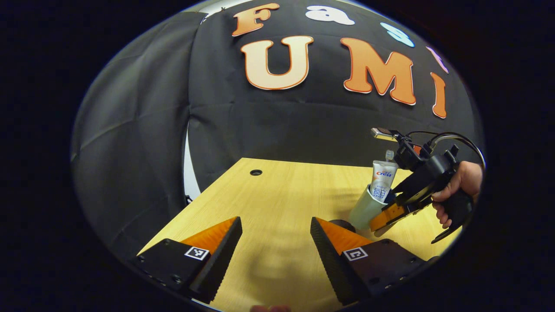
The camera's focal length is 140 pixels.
1. I'm wondering how far the light wood-grain tabletop at (277,190) is from point (391,172).
Approx. 0.394 metres
2. how far apart point (253,122) and point (315,251)
Approx. 0.641 metres
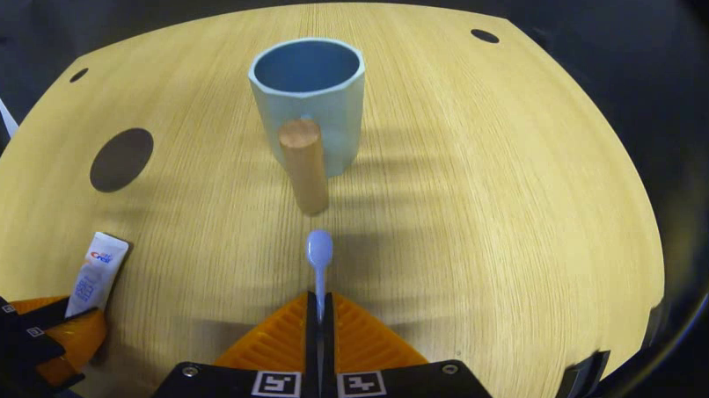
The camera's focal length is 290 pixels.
3. I'm wondering how far point (123,128) is from point (292,130).
Approx. 0.273 metres
4. how far apart the cup at (307,94) and the toothbrush at (319,252)
Approx. 0.097 metres
